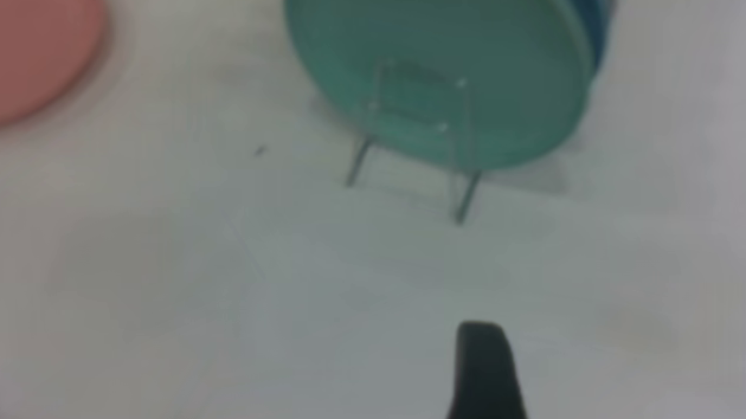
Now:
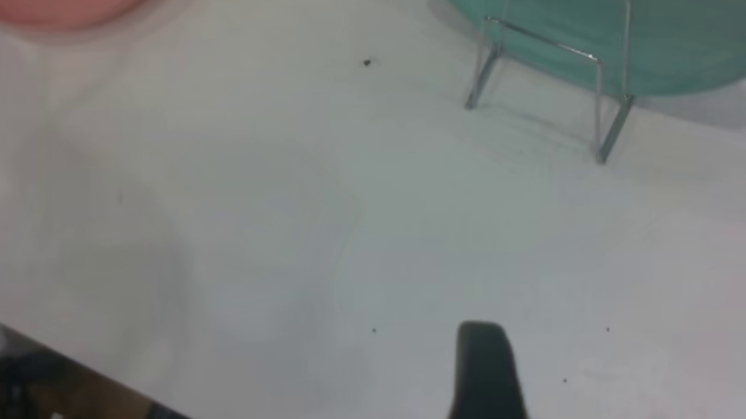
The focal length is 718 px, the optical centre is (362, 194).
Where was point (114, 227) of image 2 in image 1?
[14, 304]
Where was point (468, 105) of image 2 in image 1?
[348, 184]
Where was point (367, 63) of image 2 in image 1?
[258, 150]
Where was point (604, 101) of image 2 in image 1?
[458, 178]
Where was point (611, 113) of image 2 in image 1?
[463, 186]
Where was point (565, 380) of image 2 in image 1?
[443, 406]
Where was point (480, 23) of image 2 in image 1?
[353, 114]
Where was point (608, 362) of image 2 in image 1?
hidden
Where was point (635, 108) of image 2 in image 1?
[481, 182]
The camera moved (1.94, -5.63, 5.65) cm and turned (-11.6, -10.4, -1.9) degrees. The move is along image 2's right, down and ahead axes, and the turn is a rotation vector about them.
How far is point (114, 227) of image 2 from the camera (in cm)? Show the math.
Match in image 1: (14, 304)
Lens distortion: small
Corrected for the turn = (14, 304) rotated by (11.6, 10.4, 1.9) degrees = (165, 146)
Parallax in y = 146 - 227 = -81 px
Pixels from centre = 146 - 194 = -48 px
Depth = (focal length · move down - pixels from centre · move ahead) / parallax = (718 · (-5.63) - (-48) · 5.65) / (-81) = (-4042.34 - (-271.2)) / (-81) = -3771.14 / (-81) = 46.6 cm
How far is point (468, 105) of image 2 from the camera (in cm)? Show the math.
Match in image 1: (348, 184)
Lens distortion: small
Corrected for the turn = (348, 184) rotated by (11.6, 10.4, 1.9) degrees = (484, 36)
Parallax in y = 36 - 105 = -69 px
Pixels from centre = 36 - 194 = -158 px
Depth = (focal length · move down - pixels from centre · move ahead) / parallax = (718 · (-5.63) - (-158) · 5.65) / (-69) = (-4042.34 - (-892.7)) / (-69) = -3149.64 / (-69) = 45.6 cm
